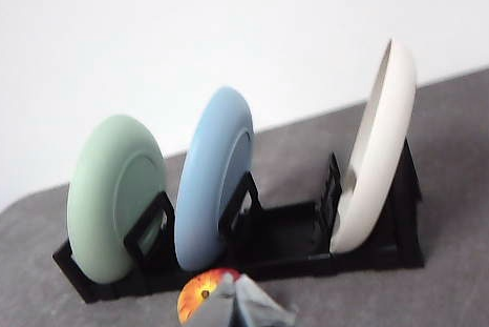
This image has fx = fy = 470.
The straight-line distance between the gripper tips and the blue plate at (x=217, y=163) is 29.4 centimeters.
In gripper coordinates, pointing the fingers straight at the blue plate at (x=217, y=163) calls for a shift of 1.6 centimeters to the left and 5.0 centimeters down.
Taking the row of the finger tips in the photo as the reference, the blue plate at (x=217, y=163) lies above it.
